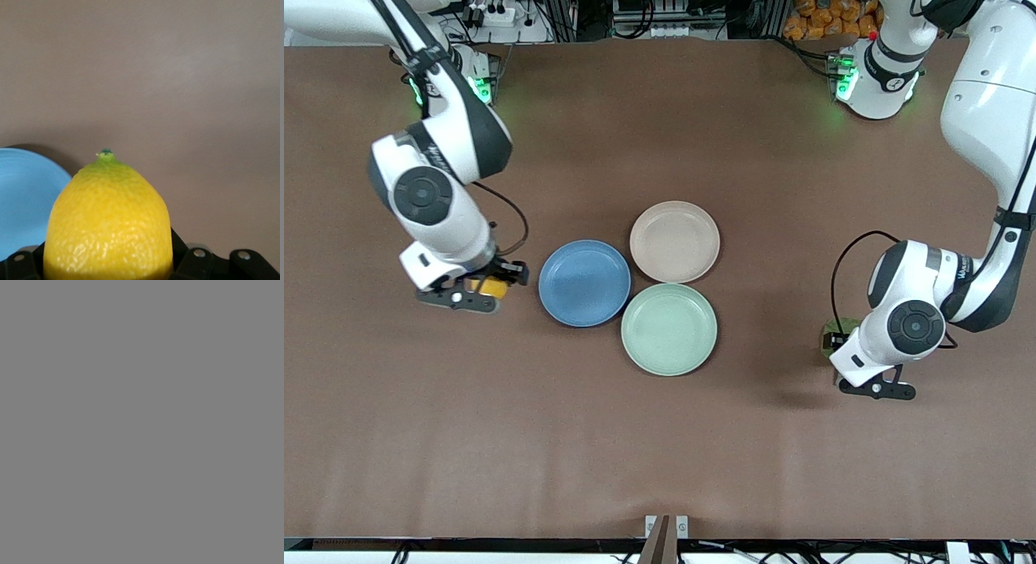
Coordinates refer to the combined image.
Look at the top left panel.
From this vantage point, how far off is the point at (194, 198)?
A: 0.351m
B: 1.476m
C: 0.720m
A
Which is further into the scene, the point at (47, 18) or the point at (93, 188)?
A: the point at (93, 188)
B: the point at (47, 18)
B
Depth to the point at (126, 162), please.
A: 0.666m
B: 0.329m
B
I need to know which of the point at (266, 165) and the point at (144, 240) is farther from the camera.
A: the point at (144, 240)
B: the point at (266, 165)
B
I'm wondering how far the point at (144, 240) is from the point at (126, 162).
A: 0.357m
B: 0.237m
B
Could you work out the distance between the point at (93, 188) and the point at (194, 198)?
A: 0.276m
B: 0.159m
C: 0.092m
D: 0.053m
A
how far apart the point at (143, 32) and the point at (266, 165)
A: 0.261m
B: 0.555m
A
